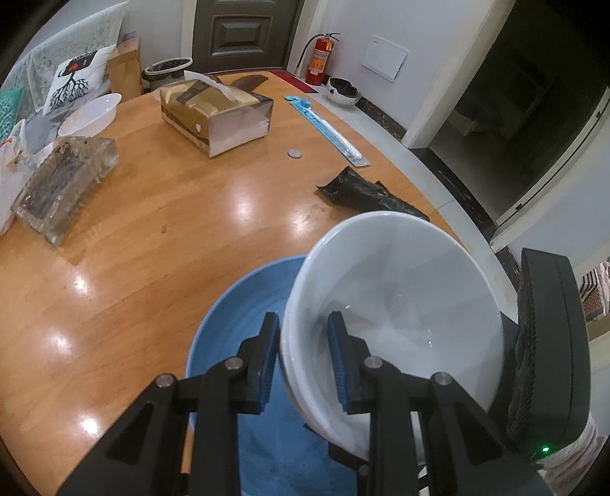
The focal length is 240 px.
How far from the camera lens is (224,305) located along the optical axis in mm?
152

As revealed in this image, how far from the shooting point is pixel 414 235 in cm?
12.3

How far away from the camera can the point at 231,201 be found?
0.780 ft

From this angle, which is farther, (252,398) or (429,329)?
(429,329)

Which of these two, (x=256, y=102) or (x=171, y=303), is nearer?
(x=171, y=303)

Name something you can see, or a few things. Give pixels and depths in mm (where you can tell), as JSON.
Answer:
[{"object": "small white dish", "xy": [92, 115]}, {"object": "white bowl", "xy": [404, 305], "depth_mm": 146}, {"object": "coin", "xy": [294, 153], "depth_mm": 298}, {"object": "tissue box", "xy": [214, 111], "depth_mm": 210}, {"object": "blue plate", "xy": [236, 324], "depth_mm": 161}, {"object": "glass tray", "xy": [65, 187]}]

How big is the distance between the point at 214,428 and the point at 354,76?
1.980m

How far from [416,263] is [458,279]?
0.099 feet

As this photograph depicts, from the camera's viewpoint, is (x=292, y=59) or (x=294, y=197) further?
(x=292, y=59)

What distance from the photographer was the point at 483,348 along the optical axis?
0.104 meters

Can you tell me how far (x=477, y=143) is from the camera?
6.680 ft

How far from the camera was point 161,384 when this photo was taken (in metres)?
0.064

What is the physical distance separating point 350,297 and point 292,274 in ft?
0.190

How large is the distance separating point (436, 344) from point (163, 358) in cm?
20.8

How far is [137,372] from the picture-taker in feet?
0.455

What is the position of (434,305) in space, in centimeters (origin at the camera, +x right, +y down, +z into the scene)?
(8.7, 3.2, 13.7)

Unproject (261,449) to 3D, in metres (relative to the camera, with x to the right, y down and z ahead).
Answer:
(-0.030, 0.136, 0.123)

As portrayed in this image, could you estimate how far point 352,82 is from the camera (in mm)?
1396
